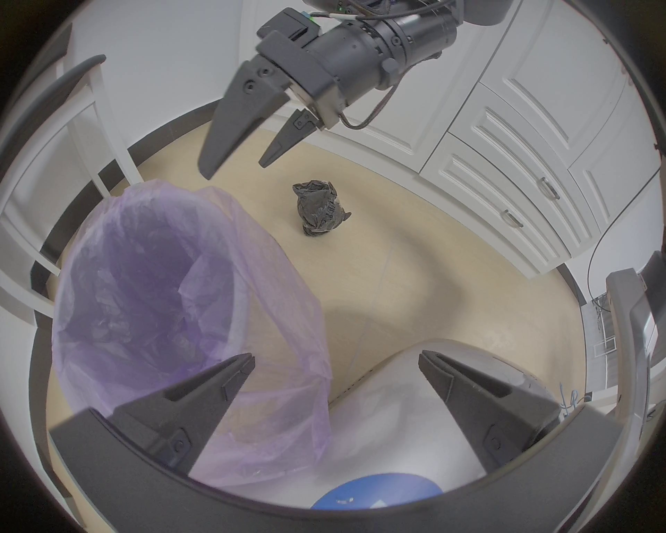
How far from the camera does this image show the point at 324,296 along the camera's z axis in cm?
37.6

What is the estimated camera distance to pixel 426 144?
0.46 m

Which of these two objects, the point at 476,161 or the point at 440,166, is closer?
the point at 476,161

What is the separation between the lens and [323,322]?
35.2cm

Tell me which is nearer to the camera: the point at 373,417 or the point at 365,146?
the point at 373,417

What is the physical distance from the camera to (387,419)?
0.10m

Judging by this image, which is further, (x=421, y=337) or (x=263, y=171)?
(x=263, y=171)

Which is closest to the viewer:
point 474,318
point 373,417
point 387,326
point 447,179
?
point 373,417

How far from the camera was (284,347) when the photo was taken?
31.2cm

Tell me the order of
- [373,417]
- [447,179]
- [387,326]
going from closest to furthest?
[373,417], [387,326], [447,179]

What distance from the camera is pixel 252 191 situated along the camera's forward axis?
466 mm

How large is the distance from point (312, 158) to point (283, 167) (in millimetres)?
123

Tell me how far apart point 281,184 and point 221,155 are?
46.9 cm

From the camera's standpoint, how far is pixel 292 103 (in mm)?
504

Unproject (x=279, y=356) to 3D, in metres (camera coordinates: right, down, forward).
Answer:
(-0.098, 0.164, 0.302)

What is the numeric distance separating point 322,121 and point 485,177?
601mm

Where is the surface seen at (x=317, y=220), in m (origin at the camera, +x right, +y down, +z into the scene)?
(-0.029, -0.090, 0.339)

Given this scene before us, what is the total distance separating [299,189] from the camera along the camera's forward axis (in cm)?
27.3

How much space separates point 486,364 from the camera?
13.3cm

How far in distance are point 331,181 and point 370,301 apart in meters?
0.40

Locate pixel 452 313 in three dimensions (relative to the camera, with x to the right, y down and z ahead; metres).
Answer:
(0.333, 0.127, 0.430)

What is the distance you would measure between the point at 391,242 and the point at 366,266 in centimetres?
11.8

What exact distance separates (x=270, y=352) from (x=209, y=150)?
12.56 inches
